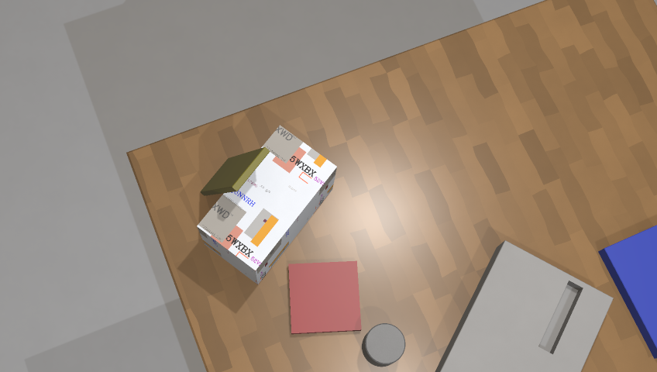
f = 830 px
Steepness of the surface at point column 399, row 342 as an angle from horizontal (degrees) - 0 degrees
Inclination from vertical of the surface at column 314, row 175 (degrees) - 90 degrees
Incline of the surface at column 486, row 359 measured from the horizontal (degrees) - 0 degrees
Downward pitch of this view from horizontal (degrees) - 74 degrees
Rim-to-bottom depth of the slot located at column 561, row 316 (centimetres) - 1.4 cm
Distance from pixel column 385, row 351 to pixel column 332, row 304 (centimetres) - 7.0 cm
